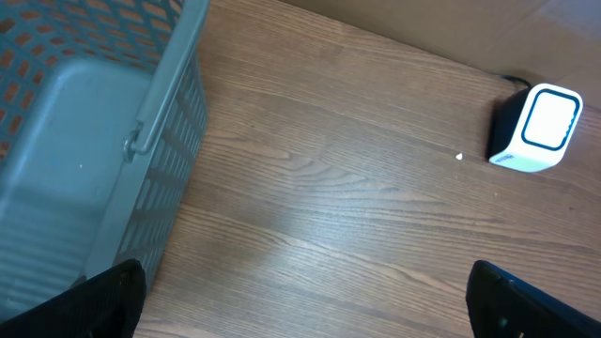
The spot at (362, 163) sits 50 cm from the camera.
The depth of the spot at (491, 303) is 8 cm.
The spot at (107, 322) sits 8 cm from the camera.
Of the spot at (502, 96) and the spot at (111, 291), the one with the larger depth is the spot at (502, 96).
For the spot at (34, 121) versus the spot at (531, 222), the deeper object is the spot at (531, 222).
